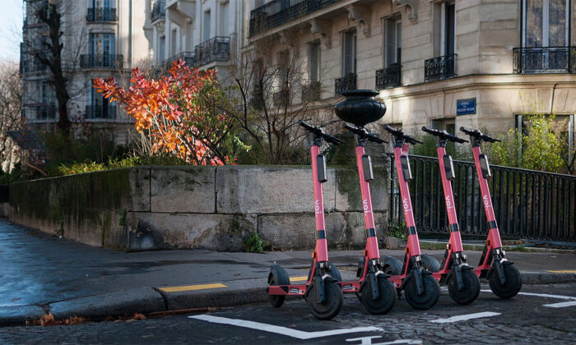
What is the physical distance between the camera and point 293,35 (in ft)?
66.5

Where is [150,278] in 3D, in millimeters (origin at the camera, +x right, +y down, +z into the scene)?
(-1366, 1056, 7270)

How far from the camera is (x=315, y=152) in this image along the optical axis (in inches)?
237

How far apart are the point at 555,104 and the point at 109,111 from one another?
139 feet

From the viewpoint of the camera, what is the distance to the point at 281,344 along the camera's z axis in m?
4.87

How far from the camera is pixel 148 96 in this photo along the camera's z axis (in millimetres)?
13039

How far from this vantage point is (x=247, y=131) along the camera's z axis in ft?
42.0

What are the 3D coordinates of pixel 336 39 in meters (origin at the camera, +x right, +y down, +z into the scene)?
(1.74, -4.74, 26.00)

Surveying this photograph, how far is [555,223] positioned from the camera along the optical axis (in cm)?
1281

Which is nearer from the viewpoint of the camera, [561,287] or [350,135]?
[561,287]

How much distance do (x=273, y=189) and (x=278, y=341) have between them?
4.87 m

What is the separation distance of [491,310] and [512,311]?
0.56 ft

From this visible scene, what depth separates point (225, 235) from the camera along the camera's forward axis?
9.60m

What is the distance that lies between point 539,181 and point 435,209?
2.14m

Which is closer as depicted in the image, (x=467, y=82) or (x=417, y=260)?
(x=417, y=260)

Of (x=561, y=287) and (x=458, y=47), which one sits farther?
(x=458, y=47)

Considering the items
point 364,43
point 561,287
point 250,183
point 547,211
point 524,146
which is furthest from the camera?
point 364,43

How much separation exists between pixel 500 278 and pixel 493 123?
13892 millimetres

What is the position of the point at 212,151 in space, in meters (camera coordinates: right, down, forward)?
(-1.30, -0.36, 12.66)

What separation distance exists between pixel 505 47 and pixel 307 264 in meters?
13.5

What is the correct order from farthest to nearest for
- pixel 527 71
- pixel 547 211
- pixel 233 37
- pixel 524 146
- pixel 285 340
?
pixel 233 37, pixel 527 71, pixel 524 146, pixel 547 211, pixel 285 340

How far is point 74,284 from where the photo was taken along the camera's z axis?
23.1ft

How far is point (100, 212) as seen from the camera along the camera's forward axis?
1122cm
